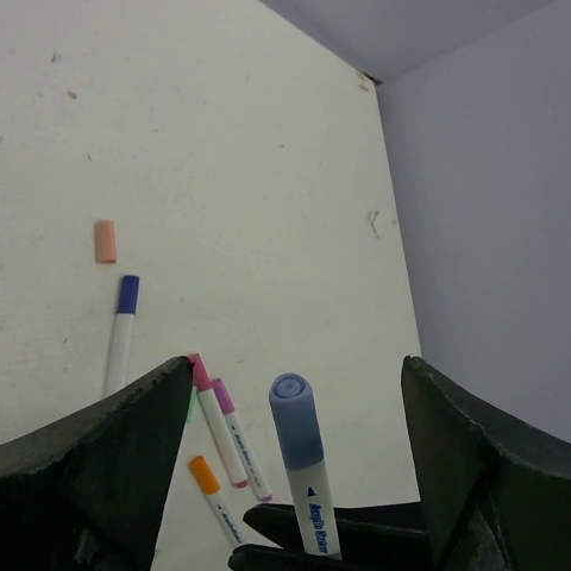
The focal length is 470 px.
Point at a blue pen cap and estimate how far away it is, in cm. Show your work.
Location: (292, 401)
Edges: (275, 425), (317, 417)
Size in the image = sqrt((317 - 275)**2 + (425 - 417)**2) = 43 px
Actual size ~ 1.3 cm
Depth = focal length * actual size / size in the image = 470 * 1.3 / 43 = 14.2 cm
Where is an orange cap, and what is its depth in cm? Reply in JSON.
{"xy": [199, 469], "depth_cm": 36.7}
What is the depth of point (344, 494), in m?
0.524
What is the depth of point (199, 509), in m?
0.365
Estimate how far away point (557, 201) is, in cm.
69.1
